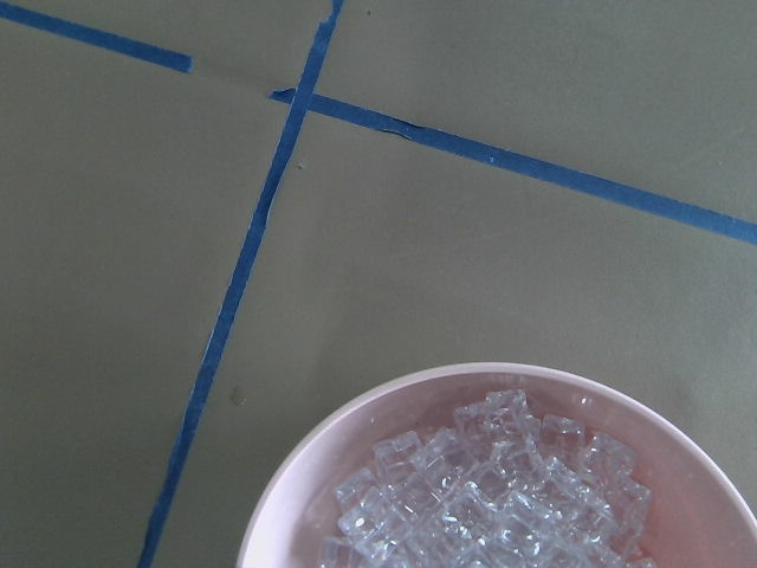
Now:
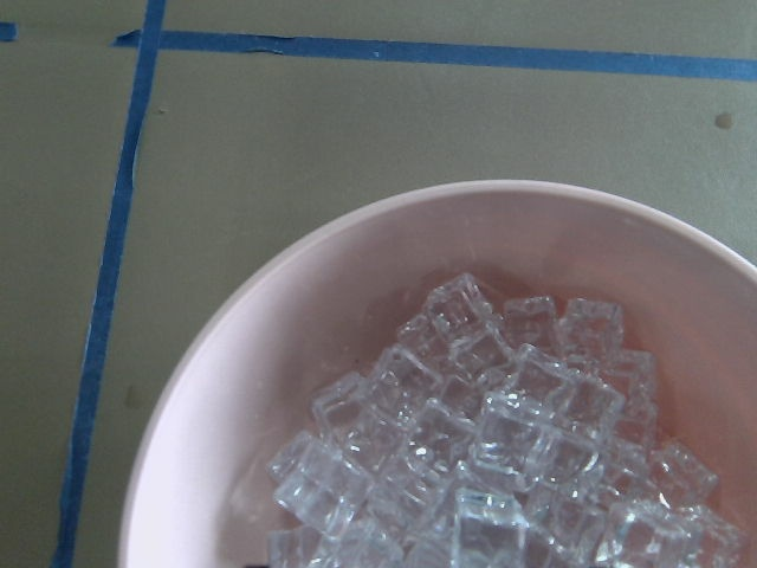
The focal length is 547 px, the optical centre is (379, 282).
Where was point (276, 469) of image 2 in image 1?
[340, 493]
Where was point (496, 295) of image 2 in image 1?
[539, 407]
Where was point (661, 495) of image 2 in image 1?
out of view
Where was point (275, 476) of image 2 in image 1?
[338, 499]
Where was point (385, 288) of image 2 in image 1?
[454, 390]
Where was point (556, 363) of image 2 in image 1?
[573, 478]
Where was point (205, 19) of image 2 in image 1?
[352, 92]
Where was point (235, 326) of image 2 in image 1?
[344, 418]
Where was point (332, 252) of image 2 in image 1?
[425, 382]
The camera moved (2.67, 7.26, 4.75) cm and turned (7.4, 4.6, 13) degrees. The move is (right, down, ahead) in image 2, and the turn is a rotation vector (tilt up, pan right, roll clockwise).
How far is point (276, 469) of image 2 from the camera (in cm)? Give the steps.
In image 1: (340, 493)
Lens distortion: small
With the camera's turn undone = (340, 493) rotated by (-7.4, -4.6, -13) degrees = (352, 589)
Shift in y = 589 - 469 = 120 px
Pixels from centre = 589 - 282 = 307 px
Depth = (focal length * move down - pixels from centre * move ahead) / shift = (547 * 7.26 - 307 * 4.75) / 120 = (3971.22 - 1458.25) / 120 = 2512.97 / 120 = 20.9 cm
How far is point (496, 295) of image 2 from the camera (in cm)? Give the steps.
In image 1: (539, 407)
Lens distortion: small
With the camera's turn undone = (539, 407) rotated by (-7.4, -4.6, -13) degrees = (529, 444)
Shift in y = 444 - 295 = 149 px
Pixels from centre = 444 - 282 = 162 px
Depth = (focal length * move down - pixels from centre * move ahead) / shift = (547 * 7.26 - 162 * 4.75) / 149 = (3971.22 - 769.5) / 149 = 3201.72 / 149 = 21.5 cm
